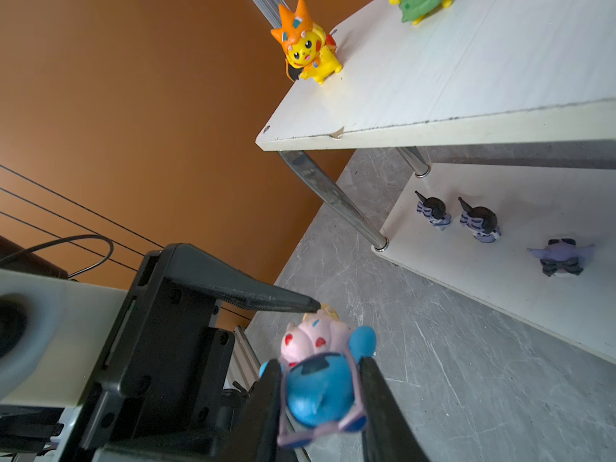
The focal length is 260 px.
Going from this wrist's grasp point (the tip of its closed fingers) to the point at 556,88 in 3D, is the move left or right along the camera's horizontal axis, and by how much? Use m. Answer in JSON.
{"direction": "right", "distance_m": 0.078}

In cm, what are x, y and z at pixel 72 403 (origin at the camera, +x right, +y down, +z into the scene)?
(-10.4, 7.2, 12.3)

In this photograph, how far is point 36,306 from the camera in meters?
0.095

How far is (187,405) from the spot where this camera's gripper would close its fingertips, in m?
0.104

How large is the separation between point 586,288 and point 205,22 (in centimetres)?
80.7

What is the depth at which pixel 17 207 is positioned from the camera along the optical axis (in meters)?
0.539

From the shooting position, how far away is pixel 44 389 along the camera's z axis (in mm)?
113

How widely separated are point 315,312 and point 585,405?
0.350m

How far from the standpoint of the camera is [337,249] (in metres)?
0.660

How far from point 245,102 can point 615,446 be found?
32.12 inches

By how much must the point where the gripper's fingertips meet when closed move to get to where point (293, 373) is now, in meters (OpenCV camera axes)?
(-0.011, -0.003, -0.005)

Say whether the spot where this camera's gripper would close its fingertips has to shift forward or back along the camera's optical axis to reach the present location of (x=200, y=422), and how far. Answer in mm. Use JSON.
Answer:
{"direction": "forward", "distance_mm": 59}

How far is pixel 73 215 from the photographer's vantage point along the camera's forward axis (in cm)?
58.0

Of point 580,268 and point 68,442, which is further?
point 580,268

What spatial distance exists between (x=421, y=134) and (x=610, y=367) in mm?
349

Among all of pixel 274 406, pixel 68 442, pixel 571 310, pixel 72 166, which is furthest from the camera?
pixel 72 166

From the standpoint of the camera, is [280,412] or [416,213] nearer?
[280,412]

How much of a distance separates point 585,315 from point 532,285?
50 millimetres

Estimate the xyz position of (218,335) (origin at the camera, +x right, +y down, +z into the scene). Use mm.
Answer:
(-57, 62, 171)

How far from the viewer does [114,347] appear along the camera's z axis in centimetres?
13.2

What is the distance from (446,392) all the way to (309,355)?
36.3 centimetres

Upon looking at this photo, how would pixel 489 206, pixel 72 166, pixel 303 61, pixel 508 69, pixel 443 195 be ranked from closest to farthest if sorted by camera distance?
pixel 508 69 → pixel 303 61 → pixel 489 206 → pixel 443 195 → pixel 72 166

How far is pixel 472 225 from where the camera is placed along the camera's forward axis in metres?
0.320

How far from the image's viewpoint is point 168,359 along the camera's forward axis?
14.3cm

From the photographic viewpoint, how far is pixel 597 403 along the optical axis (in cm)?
25.7

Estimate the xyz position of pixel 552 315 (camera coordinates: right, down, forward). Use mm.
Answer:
(263, 85, 265)

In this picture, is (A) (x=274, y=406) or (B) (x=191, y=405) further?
(B) (x=191, y=405)
